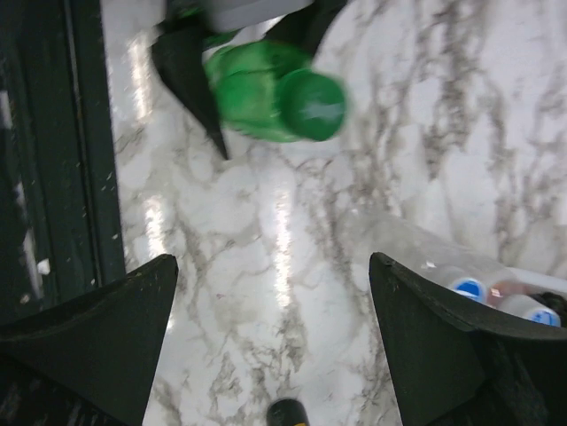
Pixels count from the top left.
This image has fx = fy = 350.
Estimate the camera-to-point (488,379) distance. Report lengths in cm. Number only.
6.1

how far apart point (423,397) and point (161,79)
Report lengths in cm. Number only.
23.9

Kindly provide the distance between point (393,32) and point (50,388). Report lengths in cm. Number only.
44.0

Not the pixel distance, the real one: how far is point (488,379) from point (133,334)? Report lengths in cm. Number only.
9.5

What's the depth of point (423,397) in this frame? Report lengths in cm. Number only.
9.1

